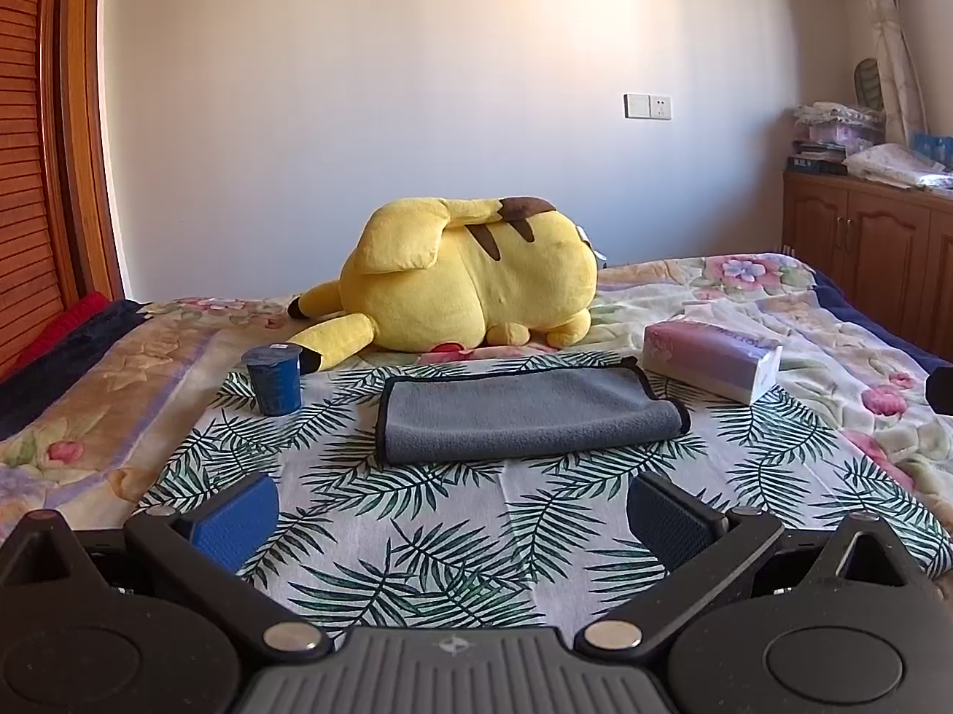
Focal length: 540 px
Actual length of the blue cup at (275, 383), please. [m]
Along its longest axis, the blue cup at (275, 383) measures 0.079 metres.

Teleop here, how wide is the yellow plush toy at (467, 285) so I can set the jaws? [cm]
The yellow plush toy at (467, 285) is approximately 21.6 centimetres in width.

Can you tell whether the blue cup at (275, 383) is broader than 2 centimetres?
Yes.

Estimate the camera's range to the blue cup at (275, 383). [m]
Looking through the camera, the blue cup at (275, 383) is about 0.553 metres away.

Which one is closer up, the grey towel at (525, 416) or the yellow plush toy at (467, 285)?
Between the grey towel at (525, 416) and the yellow plush toy at (467, 285), the one that comes first in depth is the grey towel.

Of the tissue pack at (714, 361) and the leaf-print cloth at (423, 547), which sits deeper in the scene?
For the tissue pack at (714, 361) versus the leaf-print cloth at (423, 547), the deeper object is the tissue pack.

